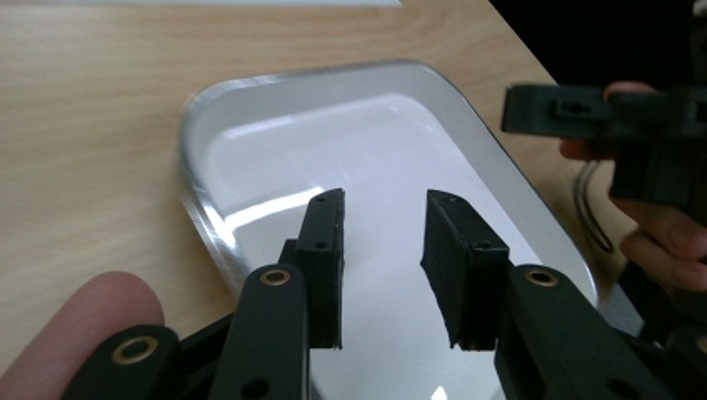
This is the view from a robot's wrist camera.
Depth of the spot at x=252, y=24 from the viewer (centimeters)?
19.1cm

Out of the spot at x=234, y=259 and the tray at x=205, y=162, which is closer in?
The spot at x=234, y=259

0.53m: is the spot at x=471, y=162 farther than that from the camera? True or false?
False

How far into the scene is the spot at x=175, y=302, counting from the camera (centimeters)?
11.3cm

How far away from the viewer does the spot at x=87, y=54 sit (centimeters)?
13.7cm

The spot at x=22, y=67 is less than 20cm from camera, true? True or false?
True

